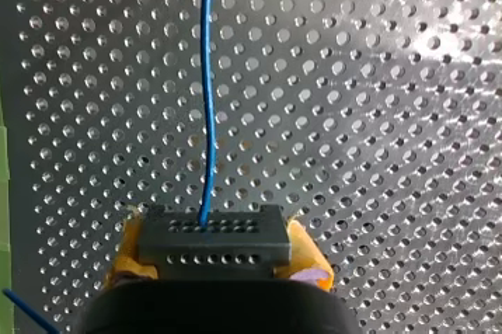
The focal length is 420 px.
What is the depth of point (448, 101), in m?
0.30
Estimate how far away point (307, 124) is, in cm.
31.4
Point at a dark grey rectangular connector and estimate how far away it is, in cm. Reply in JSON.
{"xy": [236, 249], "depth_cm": 11.4}
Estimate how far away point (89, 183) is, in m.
0.35
